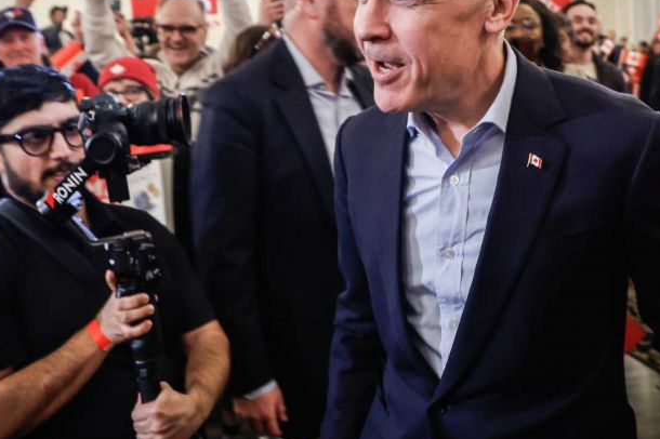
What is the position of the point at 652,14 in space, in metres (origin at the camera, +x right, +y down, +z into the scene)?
(8.23, -5.24, 19.00)

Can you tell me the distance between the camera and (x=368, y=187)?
57.8 inches

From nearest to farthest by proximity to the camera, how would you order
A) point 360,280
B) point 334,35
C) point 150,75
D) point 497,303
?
1. point 497,303
2. point 360,280
3. point 334,35
4. point 150,75

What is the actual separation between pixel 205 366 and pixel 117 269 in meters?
0.59

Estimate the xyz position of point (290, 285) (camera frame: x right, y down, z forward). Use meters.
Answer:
(-0.12, 0.20, 2.31)

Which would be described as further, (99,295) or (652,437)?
(652,437)

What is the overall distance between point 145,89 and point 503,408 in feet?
8.34

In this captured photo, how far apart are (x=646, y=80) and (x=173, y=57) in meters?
4.80

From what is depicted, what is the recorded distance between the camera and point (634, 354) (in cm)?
451

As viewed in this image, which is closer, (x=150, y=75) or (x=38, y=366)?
(x=38, y=366)

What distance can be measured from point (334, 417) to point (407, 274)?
0.38 metres

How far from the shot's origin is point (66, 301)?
169 cm

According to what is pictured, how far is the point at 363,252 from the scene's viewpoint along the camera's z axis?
148 cm

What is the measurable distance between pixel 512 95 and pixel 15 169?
1.20 m

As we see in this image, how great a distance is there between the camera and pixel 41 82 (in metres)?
1.81

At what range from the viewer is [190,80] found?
169 inches

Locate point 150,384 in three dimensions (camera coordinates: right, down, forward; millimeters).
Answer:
(-361, 330, 1515)

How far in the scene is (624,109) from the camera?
1273 millimetres

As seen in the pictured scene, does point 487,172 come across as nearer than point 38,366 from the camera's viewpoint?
Yes

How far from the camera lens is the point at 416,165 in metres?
1.45

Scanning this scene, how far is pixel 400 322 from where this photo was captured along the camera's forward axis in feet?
4.58

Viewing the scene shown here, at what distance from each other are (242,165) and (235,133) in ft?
0.33

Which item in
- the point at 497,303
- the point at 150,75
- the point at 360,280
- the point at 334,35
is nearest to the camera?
the point at 497,303
